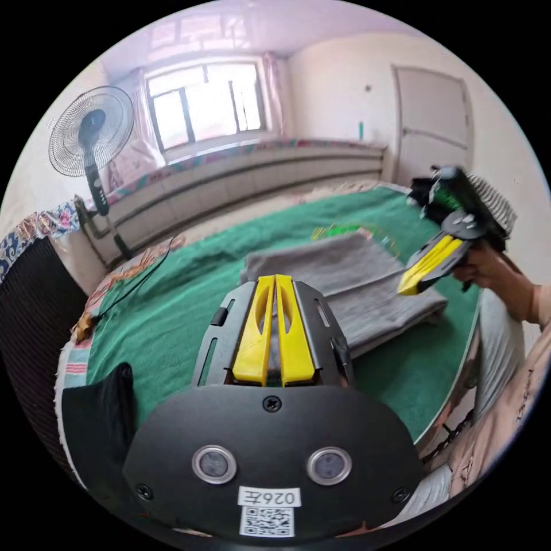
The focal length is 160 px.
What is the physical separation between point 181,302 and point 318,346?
1.560 feet

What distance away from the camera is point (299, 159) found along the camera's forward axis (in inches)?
57.27

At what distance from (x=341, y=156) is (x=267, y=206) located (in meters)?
1.709

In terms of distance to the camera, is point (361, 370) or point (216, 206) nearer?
point (361, 370)

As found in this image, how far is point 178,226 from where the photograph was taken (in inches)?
48.13

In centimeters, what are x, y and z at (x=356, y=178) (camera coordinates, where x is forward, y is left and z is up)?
(200.5, -120.5, 156.1)

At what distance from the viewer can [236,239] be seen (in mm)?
612

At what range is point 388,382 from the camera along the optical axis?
215 millimetres

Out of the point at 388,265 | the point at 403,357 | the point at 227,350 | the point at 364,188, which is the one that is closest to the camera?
the point at 227,350

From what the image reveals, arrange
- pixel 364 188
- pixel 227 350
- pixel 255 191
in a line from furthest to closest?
pixel 255 191 → pixel 364 188 → pixel 227 350

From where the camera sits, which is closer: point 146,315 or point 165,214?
point 146,315

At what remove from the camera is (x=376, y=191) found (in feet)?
3.010

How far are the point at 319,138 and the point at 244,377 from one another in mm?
2179

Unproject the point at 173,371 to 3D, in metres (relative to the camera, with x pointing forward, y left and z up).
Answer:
(0.283, 0.235, -0.204)

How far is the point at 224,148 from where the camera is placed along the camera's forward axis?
1053mm

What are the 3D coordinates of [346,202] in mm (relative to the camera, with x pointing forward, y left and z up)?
(778, -378, 428)

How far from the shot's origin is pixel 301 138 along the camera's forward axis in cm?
129.3

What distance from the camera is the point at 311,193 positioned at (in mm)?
973

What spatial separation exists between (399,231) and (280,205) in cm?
63.7

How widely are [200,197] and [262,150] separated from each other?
2.390 ft

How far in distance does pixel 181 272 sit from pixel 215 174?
1116 millimetres

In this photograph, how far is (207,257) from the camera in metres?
0.556

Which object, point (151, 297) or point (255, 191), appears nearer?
point (151, 297)
